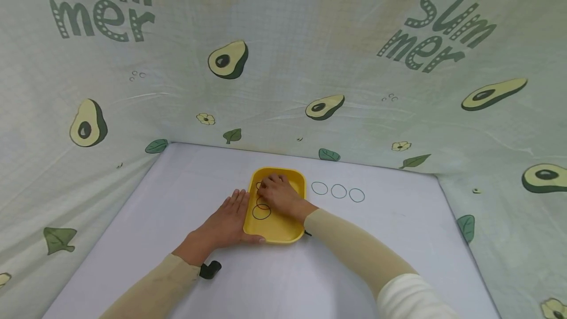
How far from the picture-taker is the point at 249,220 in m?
0.568

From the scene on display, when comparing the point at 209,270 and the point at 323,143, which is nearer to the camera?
the point at 209,270

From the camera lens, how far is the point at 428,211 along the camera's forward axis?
2.068 feet

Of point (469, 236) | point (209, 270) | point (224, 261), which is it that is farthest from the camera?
point (469, 236)

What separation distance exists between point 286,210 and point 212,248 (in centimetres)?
19.6

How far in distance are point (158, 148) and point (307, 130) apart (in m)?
0.505

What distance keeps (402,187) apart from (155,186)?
2.640ft

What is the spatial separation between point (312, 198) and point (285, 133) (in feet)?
0.808

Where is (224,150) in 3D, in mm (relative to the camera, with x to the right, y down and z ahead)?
(-221, -40, 768)

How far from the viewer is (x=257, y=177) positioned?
632 mm

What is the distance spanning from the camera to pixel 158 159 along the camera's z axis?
69.5 centimetres

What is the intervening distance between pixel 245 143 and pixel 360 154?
1.324 feet

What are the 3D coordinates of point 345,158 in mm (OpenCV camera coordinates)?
(228, -4, 733)

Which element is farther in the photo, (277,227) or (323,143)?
(323,143)

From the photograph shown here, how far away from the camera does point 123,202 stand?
581 mm

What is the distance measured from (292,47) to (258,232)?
49.8 centimetres

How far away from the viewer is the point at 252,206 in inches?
23.53

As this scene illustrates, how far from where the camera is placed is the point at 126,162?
56.8 cm

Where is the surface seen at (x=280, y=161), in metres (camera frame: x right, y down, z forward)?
(-0.009, 0.008, 0.750)

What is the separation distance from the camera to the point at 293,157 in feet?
2.511

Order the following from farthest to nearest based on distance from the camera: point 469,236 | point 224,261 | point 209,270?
point 469,236 → point 224,261 → point 209,270

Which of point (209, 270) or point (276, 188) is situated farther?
point (276, 188)

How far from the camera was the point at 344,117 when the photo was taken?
22.52 inches
